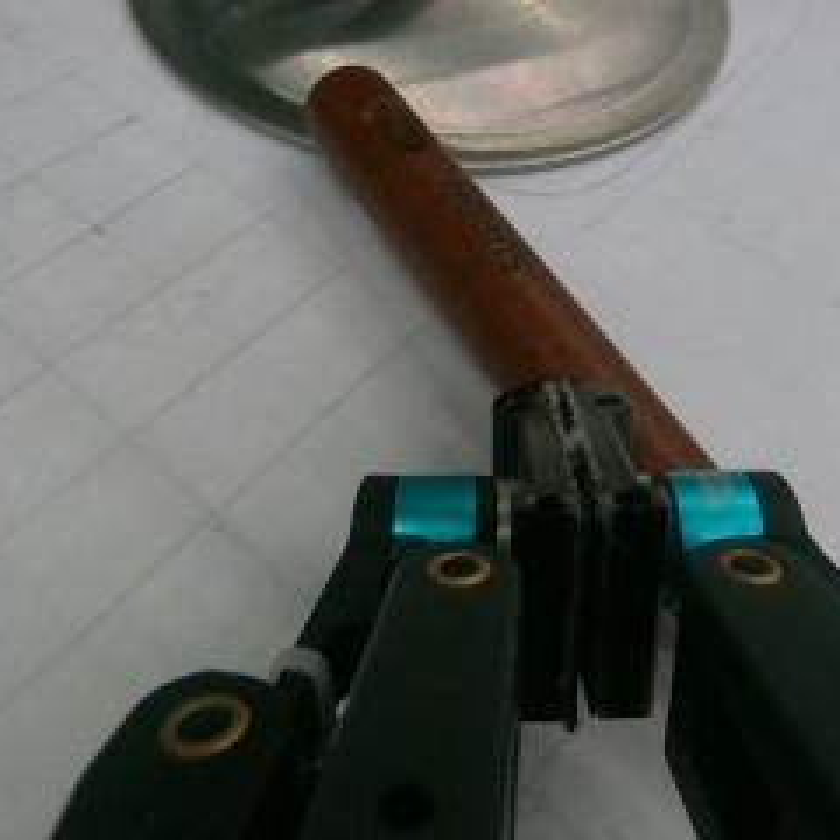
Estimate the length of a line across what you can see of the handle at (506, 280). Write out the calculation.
Actual size ≈ 1.5 cm
Edges: (455, 324), (535, 256)
Size in pixels = √((535 − 455)² + (324 − 256)²) = 105 px
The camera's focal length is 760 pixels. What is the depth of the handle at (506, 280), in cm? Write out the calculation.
Depth = focal length × actual size / size in pixels = 760 × 1.5 / 105 = 10.9 cm
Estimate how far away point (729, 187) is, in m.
0.160
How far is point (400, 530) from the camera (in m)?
0.079
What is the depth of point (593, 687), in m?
0.078
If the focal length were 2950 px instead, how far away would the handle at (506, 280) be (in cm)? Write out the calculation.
Depth = focal length × actual size / size in pixels = 2950 × 1.5 / 105 = 42.1 cm
